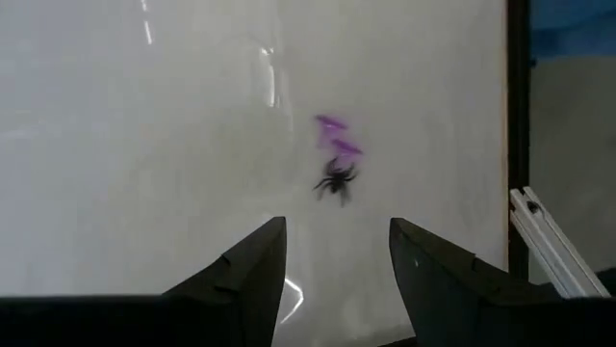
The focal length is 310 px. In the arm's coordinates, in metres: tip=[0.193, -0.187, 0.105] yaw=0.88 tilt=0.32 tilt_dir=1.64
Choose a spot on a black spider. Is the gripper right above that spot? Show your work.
Black spider: pixel (335, 181)
Spot straight below the gripper: (288, 183)
Offset right in the picture ~ 0.034 m
Offset up in the picture ~ 0.001 m
Picture right, in the arm's axes = (cos(yaw), sin(yaw)) = (cos(0.88), sin(0.88)) = (0.637, 0.771)
Picture up, in the arm's axes = (-sin(yaw), cos(yaw)) = (-0.771, 0.637)
Move = offset right * picture right + offset up * picture up = 0.034 * (0.637, 0.771) + 0.001 * (-0.771, 0.637) = (0.021, 0.027) m
New position = tip + move = (0.193, -0.187) + (0.021, 0.027) = (0.214, -0.160) m
Length of the move = sqrt(0.021**2 + 0.027**2) = 0.034 m
Lined up (within 0.02 m)? 0.034 >= 0.02, so no
